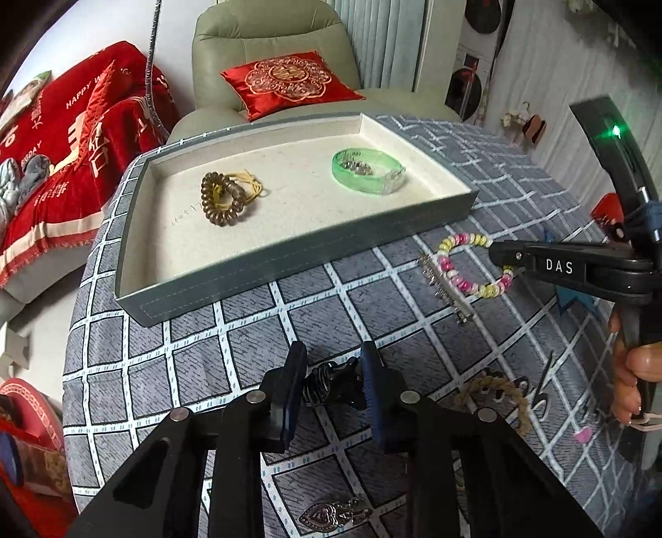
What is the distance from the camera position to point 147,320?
0.431ft

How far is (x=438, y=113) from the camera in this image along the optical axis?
0.70 metres

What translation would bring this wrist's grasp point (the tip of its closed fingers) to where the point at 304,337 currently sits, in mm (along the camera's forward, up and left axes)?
(13, 4, 17)

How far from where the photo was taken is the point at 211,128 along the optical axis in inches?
19.64

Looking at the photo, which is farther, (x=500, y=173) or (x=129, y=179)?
(x=500, y=173)

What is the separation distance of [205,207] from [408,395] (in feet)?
0.65

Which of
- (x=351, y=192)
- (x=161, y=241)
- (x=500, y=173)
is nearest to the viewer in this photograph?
(x=161, y=241)

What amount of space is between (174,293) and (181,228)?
0.09 m

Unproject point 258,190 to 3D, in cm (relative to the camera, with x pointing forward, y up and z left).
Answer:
(21.4, 8.4, 6.8)

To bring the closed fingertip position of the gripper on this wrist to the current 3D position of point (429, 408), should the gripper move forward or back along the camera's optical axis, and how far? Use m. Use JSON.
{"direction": "back", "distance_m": 0.059}

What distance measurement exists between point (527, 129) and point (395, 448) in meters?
2.36

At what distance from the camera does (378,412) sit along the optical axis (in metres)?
0.07

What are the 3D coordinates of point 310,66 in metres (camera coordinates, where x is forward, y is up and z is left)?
(0.709, 0.824, 0.088)

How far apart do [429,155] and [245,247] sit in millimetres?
208

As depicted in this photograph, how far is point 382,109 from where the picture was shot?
68.6cm

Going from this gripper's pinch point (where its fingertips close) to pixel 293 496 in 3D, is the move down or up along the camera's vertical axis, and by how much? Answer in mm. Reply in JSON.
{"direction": "down", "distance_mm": 69}

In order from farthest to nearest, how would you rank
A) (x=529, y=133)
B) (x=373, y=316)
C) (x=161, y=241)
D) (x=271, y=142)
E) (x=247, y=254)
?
(x=529, y=133) → (x=271, y=142) → (x=161, y=241) → (x=373, y=316) → (x=247, y=254)

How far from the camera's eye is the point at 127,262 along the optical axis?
13.4cm

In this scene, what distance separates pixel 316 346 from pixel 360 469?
7.3cm

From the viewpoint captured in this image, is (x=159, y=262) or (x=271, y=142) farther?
(x=271, y=142)

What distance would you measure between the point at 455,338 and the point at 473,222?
134 mm

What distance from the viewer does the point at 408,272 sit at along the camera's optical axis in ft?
0.58

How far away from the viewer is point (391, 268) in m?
0.18

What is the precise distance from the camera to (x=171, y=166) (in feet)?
0.77

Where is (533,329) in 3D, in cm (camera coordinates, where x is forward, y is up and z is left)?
(15.3, -3.7, -15.7)

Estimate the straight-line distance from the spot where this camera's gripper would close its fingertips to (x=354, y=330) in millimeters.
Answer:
23

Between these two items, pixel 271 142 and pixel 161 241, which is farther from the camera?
pixel 271 142
